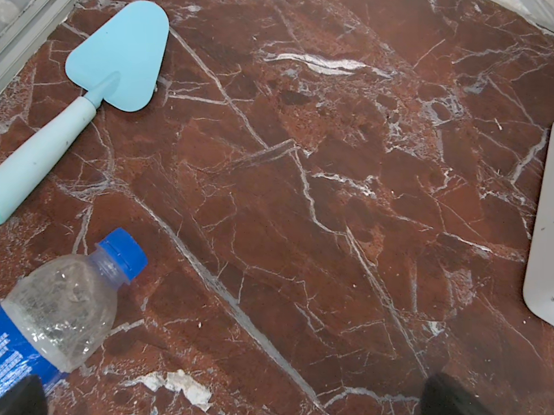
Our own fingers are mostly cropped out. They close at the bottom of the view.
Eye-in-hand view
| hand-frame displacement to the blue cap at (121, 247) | 6.6 cm left, 5.0 cm down, 13.0 cm forward |
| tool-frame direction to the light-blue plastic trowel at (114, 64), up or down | up |
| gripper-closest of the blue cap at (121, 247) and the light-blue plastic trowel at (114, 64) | blue cap |
